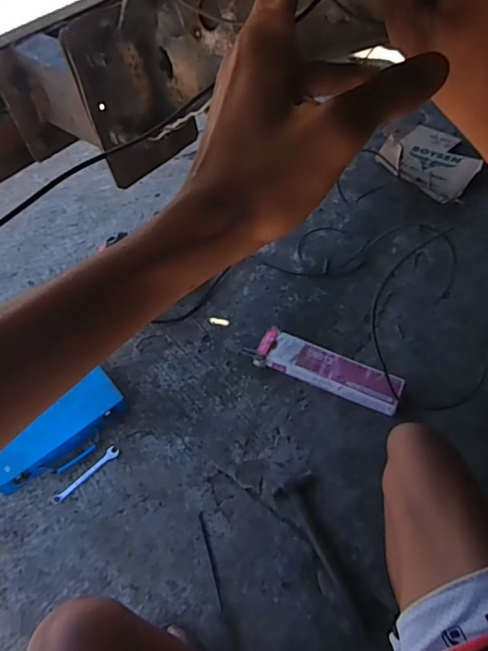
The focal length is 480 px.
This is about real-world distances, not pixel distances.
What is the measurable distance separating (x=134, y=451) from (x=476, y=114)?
0.907 meters

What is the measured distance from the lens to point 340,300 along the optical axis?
1.185m

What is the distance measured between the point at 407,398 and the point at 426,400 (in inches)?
1.60

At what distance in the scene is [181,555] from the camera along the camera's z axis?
86.0 cm

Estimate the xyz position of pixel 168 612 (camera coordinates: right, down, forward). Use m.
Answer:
(-0.128, 0.488, 0.809)

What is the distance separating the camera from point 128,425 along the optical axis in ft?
3.347

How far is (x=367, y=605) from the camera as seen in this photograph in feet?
2.558

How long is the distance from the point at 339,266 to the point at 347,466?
21.16 inches

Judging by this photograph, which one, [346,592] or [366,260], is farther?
[366,260]

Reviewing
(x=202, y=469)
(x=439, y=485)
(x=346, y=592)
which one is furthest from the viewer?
(x=202, y=469)

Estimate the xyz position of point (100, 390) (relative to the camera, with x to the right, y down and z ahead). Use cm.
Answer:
(-30.8, 13.9, 101.8)

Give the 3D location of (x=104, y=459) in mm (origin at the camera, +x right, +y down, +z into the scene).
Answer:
(-288, 276, 982)

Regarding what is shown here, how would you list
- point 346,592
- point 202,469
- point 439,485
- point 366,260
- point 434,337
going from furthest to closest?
point 366,260, point 434,337, point 202,469, point 346,592, point 439,485

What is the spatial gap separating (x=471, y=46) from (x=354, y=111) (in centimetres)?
7.2

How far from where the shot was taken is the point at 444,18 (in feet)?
0.678

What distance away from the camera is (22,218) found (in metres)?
1.440

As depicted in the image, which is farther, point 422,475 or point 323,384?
point 323,384

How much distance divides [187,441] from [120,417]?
160 millimetres

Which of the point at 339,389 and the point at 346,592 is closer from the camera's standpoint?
the point at 346,592

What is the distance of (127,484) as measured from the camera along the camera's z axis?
947 mm

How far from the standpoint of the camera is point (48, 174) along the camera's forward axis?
1.695 metres

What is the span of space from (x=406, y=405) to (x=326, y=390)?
0.176 m

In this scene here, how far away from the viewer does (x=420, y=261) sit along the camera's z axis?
124.3 centimetres
